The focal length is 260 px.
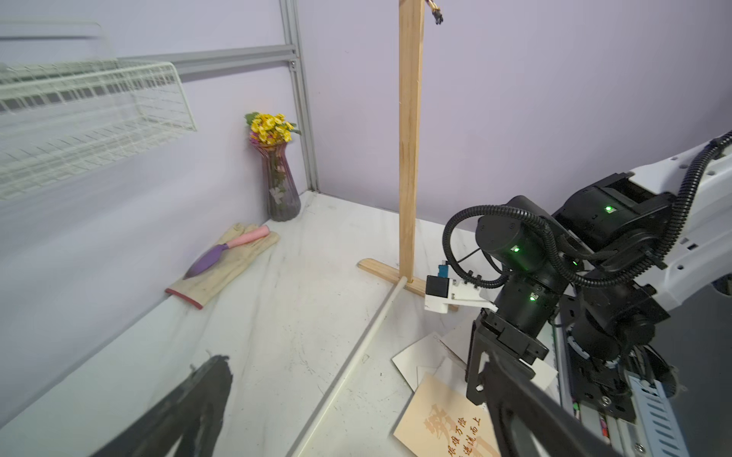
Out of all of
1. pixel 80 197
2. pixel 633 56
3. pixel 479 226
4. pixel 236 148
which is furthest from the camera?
pixel 236 148

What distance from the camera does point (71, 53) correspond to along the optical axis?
1.191 feet

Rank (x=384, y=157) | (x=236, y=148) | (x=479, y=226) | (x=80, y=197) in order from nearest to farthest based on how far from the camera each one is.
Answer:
(x=479, y=226) → (x=80, y=197) → (x=236, y=148) → (x=384, y=157)

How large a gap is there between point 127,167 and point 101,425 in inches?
14.82

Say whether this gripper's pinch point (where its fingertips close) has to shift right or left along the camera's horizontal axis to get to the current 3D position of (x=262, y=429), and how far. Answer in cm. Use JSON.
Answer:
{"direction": "left", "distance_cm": 13.5}

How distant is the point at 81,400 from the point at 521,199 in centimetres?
67.8

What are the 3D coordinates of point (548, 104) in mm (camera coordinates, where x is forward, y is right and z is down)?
(544, 400, -239)

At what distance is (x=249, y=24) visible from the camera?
59.4cm

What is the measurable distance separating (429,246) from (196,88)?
60.9cm

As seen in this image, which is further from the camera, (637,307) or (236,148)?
(236,148)

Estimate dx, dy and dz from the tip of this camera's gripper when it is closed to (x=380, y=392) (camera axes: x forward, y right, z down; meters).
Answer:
(0.294, 0.031, 0.188)

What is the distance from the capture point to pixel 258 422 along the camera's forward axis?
0.364 meters

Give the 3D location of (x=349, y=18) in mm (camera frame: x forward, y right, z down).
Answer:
(630, -27, -474)

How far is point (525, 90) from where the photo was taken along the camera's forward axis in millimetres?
550

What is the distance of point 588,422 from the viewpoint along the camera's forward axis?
353mm

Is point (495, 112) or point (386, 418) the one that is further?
point (495, 112)

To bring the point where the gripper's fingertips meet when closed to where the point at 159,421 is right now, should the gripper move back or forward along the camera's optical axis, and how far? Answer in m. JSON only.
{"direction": "back", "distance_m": 0.030}

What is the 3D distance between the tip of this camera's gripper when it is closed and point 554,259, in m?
0.280

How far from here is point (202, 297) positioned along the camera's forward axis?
0.522 m

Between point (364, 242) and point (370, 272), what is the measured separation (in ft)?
0.345

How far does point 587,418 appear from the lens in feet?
1.171

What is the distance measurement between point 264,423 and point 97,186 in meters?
0.443

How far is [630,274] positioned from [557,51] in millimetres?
462

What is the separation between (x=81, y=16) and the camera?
1.192 ft

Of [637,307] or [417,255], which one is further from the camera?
[417,255]

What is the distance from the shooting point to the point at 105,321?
0.478 metres

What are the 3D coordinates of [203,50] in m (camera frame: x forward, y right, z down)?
(0.519, -0.316, -0.330)
